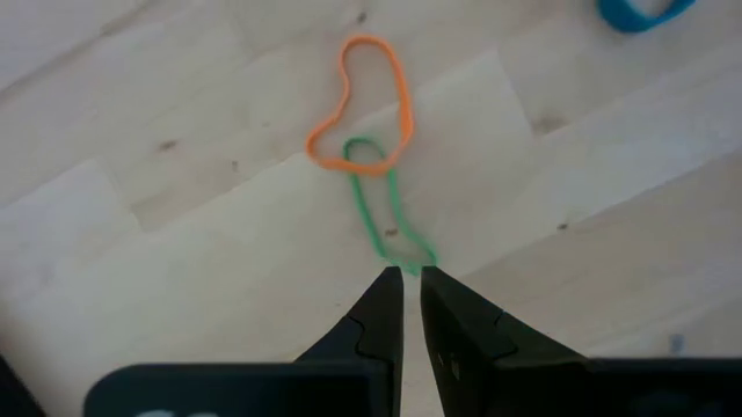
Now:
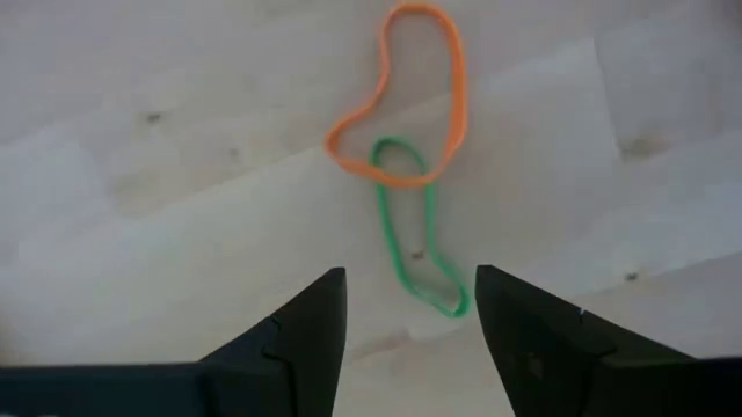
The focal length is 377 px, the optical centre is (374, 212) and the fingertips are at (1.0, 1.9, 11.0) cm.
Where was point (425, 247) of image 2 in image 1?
[396, 224]
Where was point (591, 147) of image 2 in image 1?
[510, 129]
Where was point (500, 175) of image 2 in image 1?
[446, 157]
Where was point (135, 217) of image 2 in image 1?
[156, 229]
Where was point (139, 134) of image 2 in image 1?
[156, 160]
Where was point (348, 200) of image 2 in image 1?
[329, 192]
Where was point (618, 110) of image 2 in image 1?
[524, 98]
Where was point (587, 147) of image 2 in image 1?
[507, 129]
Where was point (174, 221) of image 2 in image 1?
[190, 228]
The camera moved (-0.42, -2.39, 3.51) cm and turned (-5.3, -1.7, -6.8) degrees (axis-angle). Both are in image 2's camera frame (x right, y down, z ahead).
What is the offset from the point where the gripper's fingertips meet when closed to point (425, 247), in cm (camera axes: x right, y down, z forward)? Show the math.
In image 1: (396, 224)
Lens distortion: small
Without the rotation = (396, 224) rotated by (5.3, 1.7, 6.8) degrees = (408, 192)
Parallax in y = 192 - 247 = -55 px
Pixels from centre = 192 - 212 = -20 px
Depth = (focal length · move down - pixels from centre · move ahead) / parallax = (377 · (-2.39) - (-20) · 3.51) / (-55) = (-901.03 - (-70.2)) / (-55) = -830.83 / (-55) = 15.1 cm
Right of the camera = (x - centre x) · depth / focal length = (425 - 374) · 15.1 / 377 = 2.0 cm
Down from the camera = (y - centre y) · depth / focal length = (247 - 212) · 15.1 / 377 = 1.4 cm
Offset = (right, down, depth) - fingertips = (2.0, 1.4, 15.1) - (1.0, 1.9, 11.0) = (1.0, -0.5, 4.1) cm
Would closing now pinch that exact spot? no
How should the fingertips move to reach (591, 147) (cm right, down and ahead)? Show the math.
In image 1: (510, 129)
Lens distortion: small
Without the rotation = (510, 129) rotated by (5.3, 1.7, 6.8) degrees = (537, 109)
Parallax in x = 537 - 591 = -54 px
Pixels from centre = 537 - 374 = 163 px
Depth = (focal length · move right - pixels from centre · move ahead) / parallax = (377 · (-0.42) - 163 · 3.51) / (-54) = (-158.34 - 572.13) / (-54) = -730.47 / (-54) = 13.5 cm
Right of the camera = (x - centre x) · depth / focal length = (591 - 374) · 13.5 / 377 = 7.8 cm
Down from the camera = (y - centre y) · depth / focal length = (147 - 212) · 13.5 / 377 = -2.3 cm
Offset = (right, down, depth) - fingertips = (7.8, -2.3, 13.5) - (1.0, 1.9, 11.0) = (6.8, -4.2, 2.5) cm
Would closing now pinch that exact spot? no
